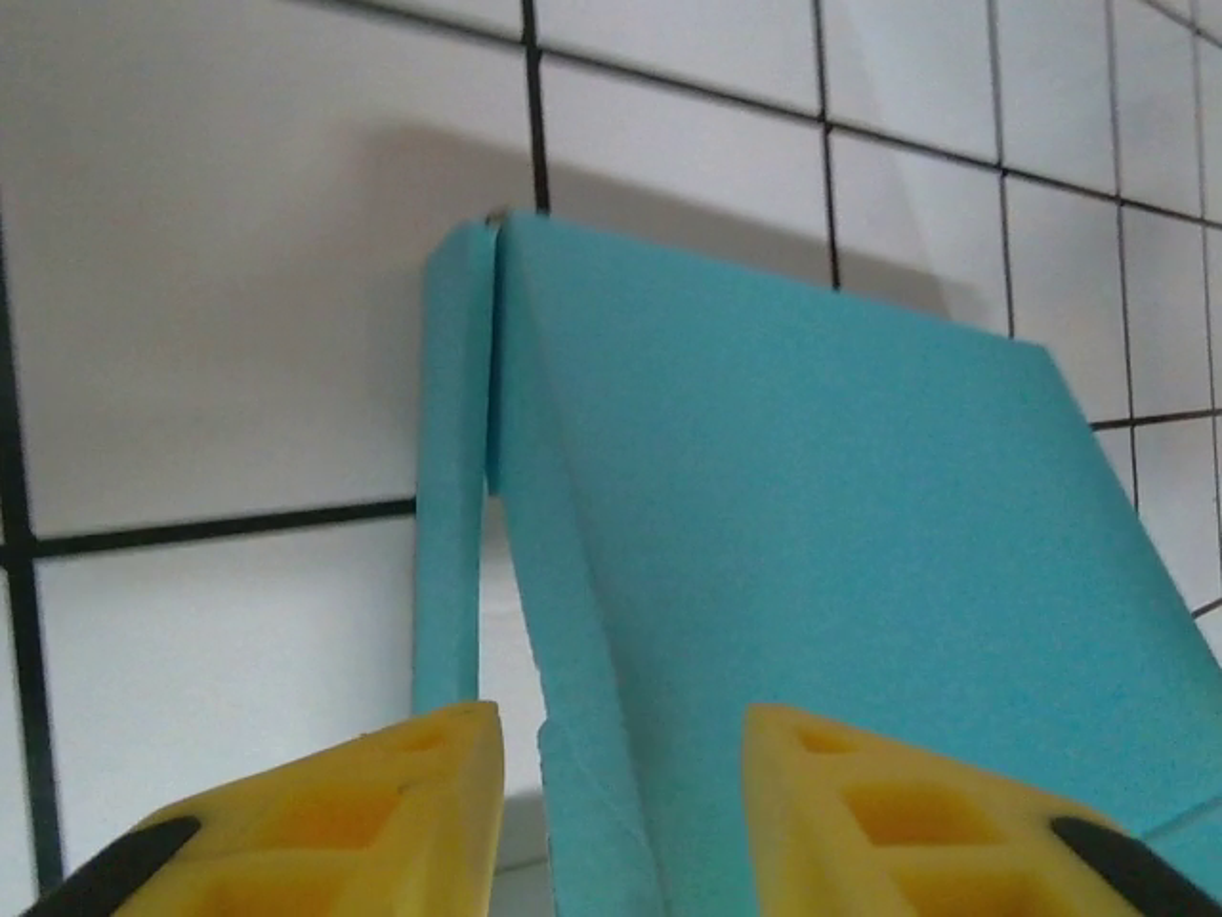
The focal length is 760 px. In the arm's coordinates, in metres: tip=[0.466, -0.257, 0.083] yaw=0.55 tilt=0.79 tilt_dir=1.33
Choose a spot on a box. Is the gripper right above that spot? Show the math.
Box: pixel (802, 516)
Spot straight below the gripper: (536, 703)
Offset right in the image: about 0.054 m
Offset up in the image: about 0.027 m
Image right, in the arm's axes = (cos(yaw), sin(yaw)) = (cos(0.55), sin(0.55)) = (0.853, 0.523)
Image up, in the arm's axes = (-sin(yaw), cos(yaw)) = (-0.523, 0.853)
Move = offset right * image right + offset up * image up = 0.054 * (0.853, 0.523) + 0.027 * (-0.523, 0.853) = (0.032, 0.051) m
New position = tip + move = (0.466, -0.257) + (0.032, 0.051) = (0.498, -0.206) m
Length of the move = sqrt(0.032^2 + 0.051^2) = 0.060 m
Lined up (within 0.02 m)? 0.060 >= 0.02, so no
